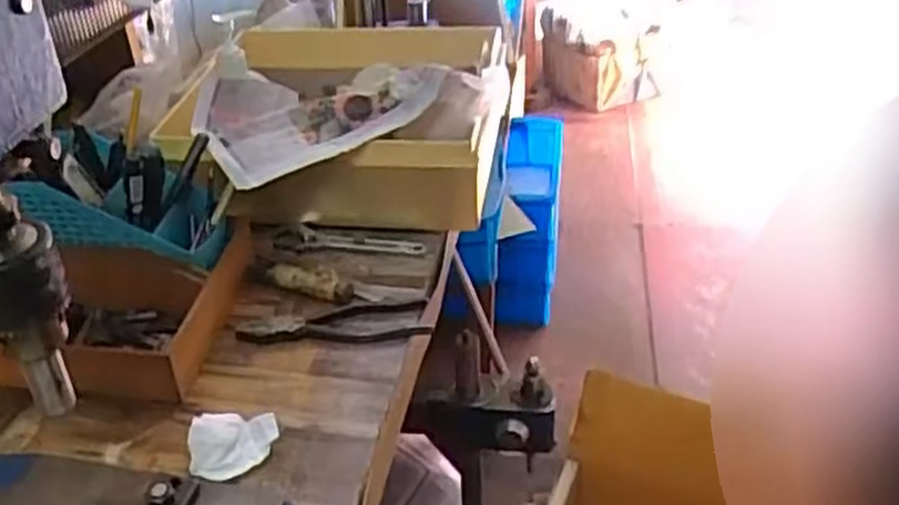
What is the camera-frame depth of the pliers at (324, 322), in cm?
70.2
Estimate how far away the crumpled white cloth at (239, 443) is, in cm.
59.3
